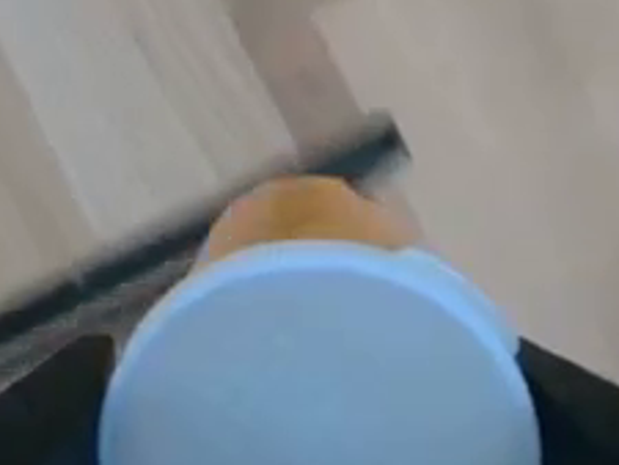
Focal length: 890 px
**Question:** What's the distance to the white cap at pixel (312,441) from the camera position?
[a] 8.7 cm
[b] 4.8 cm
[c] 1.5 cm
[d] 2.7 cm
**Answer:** [a]

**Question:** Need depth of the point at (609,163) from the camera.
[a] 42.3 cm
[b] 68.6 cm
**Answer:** [a]

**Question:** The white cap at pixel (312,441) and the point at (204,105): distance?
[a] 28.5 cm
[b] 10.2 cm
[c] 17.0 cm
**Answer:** [a]

